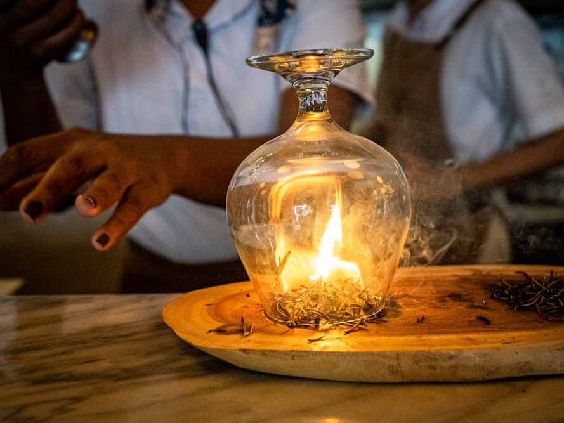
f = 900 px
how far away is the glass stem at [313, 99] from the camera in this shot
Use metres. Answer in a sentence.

From the viewpoint of this photo, the glass stem at [313, 99] is 0.49 metres away.

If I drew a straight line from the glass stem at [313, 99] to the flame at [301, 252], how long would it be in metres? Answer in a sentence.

The vector from the glass stem at [313, 99] to the flame at [301, 252] has a length of 0.08 metres.

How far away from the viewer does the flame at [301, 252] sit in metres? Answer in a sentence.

The z-distance from the camera to the flame at [301, 252] is 0.49 metres.

